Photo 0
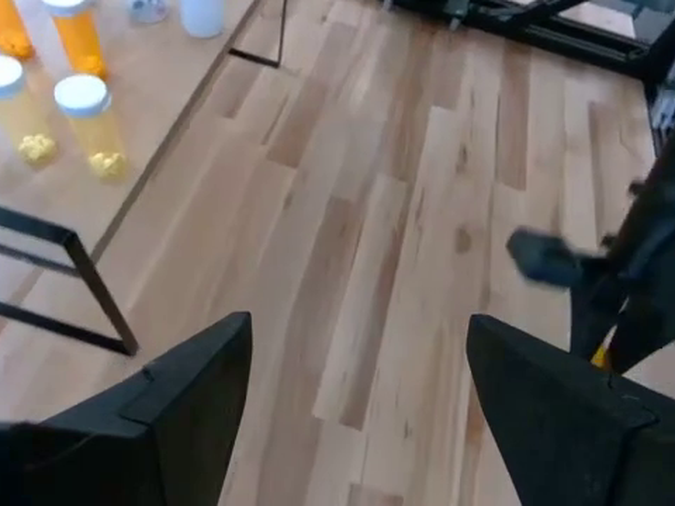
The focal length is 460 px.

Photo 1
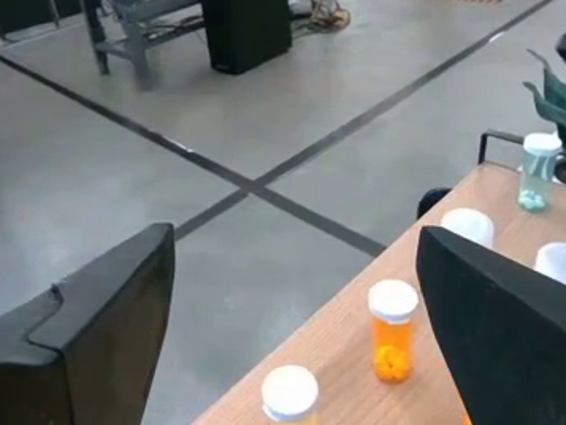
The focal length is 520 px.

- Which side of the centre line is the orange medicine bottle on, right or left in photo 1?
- Right
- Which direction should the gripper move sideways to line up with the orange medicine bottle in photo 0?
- Left
